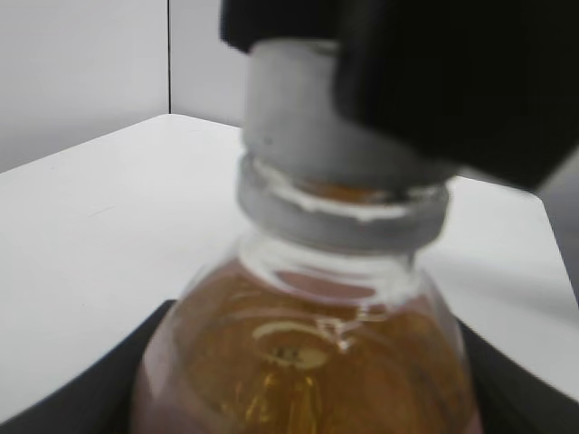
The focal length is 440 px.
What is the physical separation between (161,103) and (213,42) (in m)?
0.136

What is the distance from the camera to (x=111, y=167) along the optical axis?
0.493m

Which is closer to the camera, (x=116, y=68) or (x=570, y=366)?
(x=570, y=366)

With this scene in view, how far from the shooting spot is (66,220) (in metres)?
0.388

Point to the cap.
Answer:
(298, 118)

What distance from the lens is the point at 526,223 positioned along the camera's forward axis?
0.493 metres

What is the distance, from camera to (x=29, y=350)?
258 millimetres

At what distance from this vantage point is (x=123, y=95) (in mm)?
640

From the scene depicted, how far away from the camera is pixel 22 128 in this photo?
0.518 metres

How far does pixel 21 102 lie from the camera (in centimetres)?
50.7

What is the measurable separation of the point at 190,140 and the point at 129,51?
0.156 meters

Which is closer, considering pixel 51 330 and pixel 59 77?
pixel 51 330

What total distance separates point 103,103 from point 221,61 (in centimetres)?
17.6

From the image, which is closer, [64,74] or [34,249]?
[34,249]

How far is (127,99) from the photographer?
650mm

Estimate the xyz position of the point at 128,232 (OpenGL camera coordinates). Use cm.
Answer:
(-13.8, -2.6, -38.3)

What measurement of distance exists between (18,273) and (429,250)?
33.6 cm

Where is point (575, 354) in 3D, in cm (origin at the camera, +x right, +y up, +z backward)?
(20.0, -10.7, -31.4)
